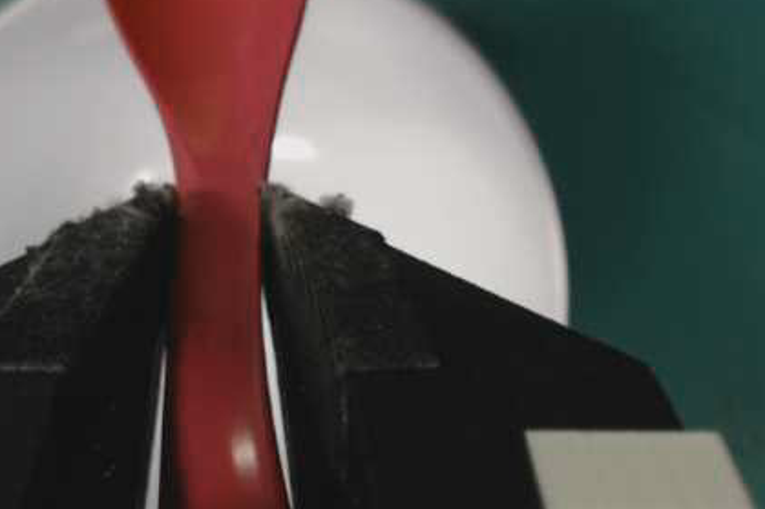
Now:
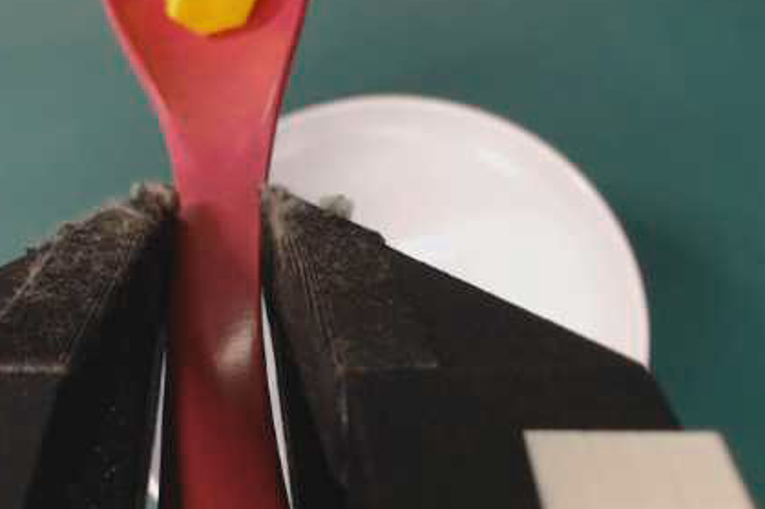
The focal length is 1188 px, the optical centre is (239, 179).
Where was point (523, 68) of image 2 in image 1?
out of view
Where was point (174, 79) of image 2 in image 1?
moved
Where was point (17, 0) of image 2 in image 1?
out of view
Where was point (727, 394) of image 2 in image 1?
[662, 287]
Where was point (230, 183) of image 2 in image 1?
moved
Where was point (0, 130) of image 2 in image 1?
out of view
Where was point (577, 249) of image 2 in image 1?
[484, 151]
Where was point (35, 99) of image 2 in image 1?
out of view
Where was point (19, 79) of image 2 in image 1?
out of view
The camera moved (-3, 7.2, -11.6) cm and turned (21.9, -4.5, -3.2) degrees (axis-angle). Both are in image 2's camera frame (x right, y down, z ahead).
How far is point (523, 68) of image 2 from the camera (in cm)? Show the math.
Match in image 1: out of view, so can't triangulate
Depth ≈ 44.5 cm
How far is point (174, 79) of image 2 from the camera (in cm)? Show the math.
Match in image 1: it moved, so can't triangulate
Depth ≈ 17.1 cm
